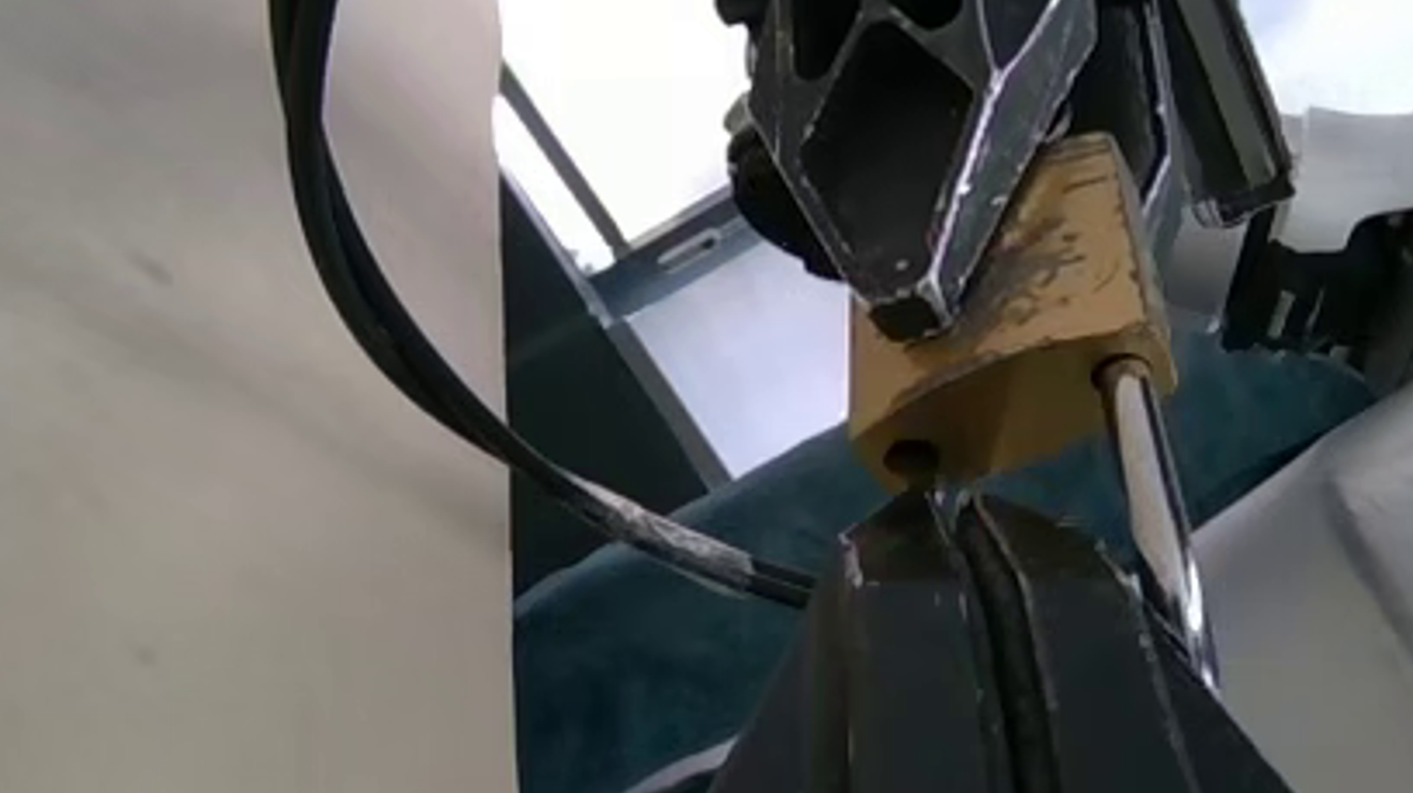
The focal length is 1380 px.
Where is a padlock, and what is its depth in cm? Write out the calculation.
Position in the image: (992, 344)
Edge pixels: (863, 454), (1157, 410)
Size in the image = sqrt((1157 - 863)**2 + (454 - 410)**2) = 297 px
Physical size ~ 2.3 cm
Distance from the camera = focal length * physical size / size in the image = 1380 * 2.3 / 297 = 10.7 cm
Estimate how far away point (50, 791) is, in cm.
17.7
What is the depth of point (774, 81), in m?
0.110
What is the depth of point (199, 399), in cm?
24.5
